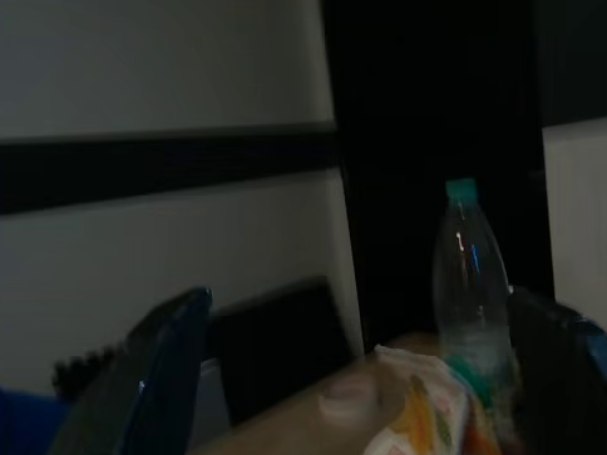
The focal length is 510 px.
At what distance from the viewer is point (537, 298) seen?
0.310 feet

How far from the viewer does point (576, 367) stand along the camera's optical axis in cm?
7.5

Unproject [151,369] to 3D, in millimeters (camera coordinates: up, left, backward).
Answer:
(-21, 22, -73)

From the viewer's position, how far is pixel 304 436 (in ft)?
1.904

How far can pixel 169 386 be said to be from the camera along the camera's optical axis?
0.078 meters

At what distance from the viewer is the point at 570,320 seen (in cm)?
8.0

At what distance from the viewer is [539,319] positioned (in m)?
0.089

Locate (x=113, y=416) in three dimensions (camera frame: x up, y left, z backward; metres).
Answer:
(-0.025, 0.025, -0.067)

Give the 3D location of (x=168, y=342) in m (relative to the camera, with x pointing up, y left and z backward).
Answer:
(-0.018, 0.021, -0.080)

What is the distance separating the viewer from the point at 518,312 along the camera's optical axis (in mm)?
98

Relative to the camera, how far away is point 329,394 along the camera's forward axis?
64.9cm

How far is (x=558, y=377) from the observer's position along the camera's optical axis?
81 millimetres
